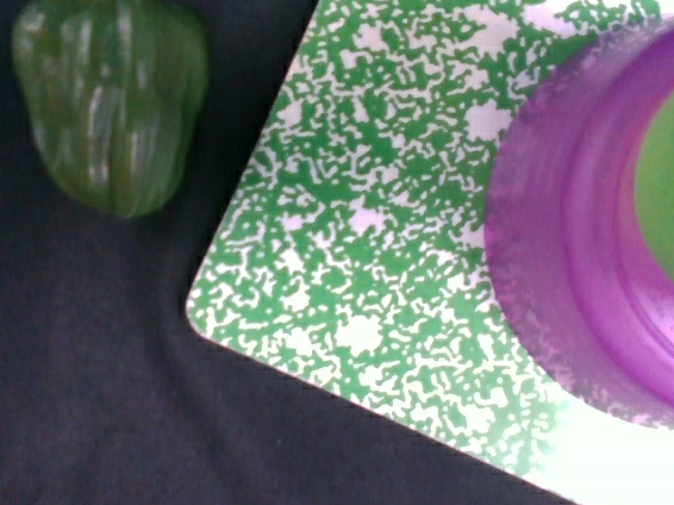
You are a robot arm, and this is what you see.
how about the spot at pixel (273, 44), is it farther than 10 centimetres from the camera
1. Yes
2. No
1
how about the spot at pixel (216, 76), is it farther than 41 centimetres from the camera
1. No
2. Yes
1
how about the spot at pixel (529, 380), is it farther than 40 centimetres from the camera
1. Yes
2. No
2
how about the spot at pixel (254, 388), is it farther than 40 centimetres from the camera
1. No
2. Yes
1
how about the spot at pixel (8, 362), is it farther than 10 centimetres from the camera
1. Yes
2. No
1
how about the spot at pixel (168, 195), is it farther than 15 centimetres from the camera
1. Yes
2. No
1
